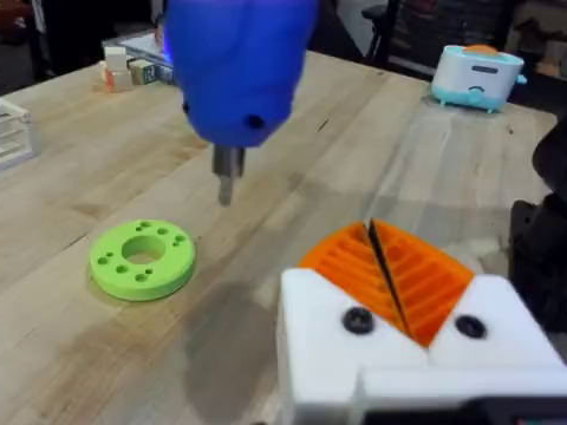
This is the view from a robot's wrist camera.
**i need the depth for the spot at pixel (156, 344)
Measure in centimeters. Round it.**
Approximately 32 centimeters

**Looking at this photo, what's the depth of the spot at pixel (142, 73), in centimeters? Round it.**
Approximately 69 centimeters

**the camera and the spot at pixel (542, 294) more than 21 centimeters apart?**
Yes

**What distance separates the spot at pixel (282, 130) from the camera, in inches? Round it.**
Approximately 25 inches

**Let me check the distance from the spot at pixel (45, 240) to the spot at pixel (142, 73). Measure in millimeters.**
Approximately 390 millimeters

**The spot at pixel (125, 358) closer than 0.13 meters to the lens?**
No

